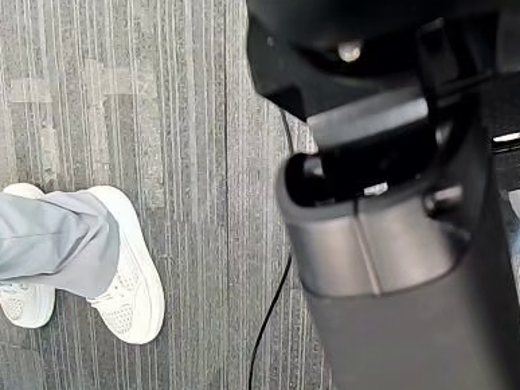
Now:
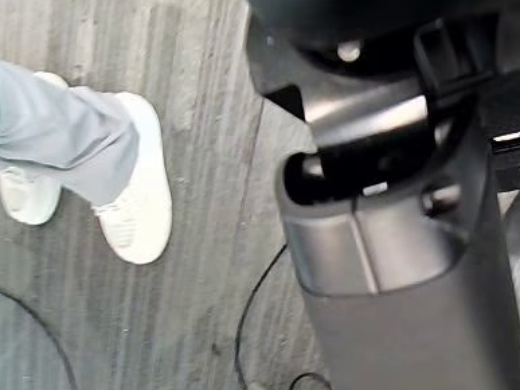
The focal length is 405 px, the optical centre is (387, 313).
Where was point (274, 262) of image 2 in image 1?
[270, 314]
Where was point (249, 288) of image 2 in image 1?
[250, 344]
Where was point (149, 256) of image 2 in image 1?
[150, 333]
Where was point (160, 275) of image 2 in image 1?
[164, 349]
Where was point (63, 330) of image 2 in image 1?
out of view
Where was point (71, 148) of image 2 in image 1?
[57, 253]
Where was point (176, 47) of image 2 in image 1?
[135, 133]
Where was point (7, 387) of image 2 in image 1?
out of view
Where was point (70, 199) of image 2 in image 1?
[65, 297]
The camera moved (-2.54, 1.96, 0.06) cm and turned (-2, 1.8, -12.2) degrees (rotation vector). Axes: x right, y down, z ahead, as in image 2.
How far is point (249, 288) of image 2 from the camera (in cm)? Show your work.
In image 1: (250, 344)
Lens distortion: small
With the camera's turn undone = (250, 344) rotated by (2, -1.8, 12.2) degrees = (234, 299)
Disparity in x = 234 - 249 = -15 px
Pixels from centre = 234 - 387 = -153 px
Depth = (focal length * move right - pixels from centre * move ahead) / disparity = (405 * (-2.54) - (-153) * 0.06) / (-15) = (-1028.7 - (-9.18)) / (-15) = -1019.52 / (-15) = 68.0 cm
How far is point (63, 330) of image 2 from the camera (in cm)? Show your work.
In image 1: out of view, so can't triangulate
Depth by eye ~ 75.7 cm
